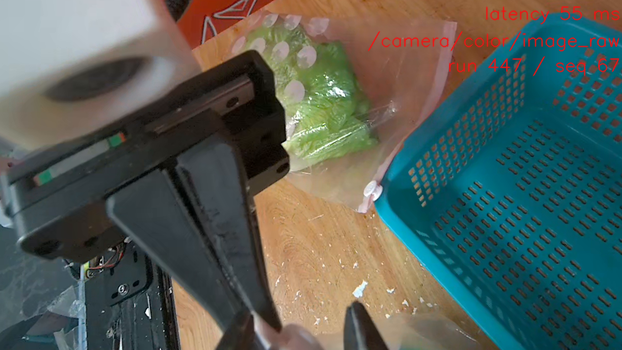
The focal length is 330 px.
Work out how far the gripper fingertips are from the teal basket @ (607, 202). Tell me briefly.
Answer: About 0.39 m.
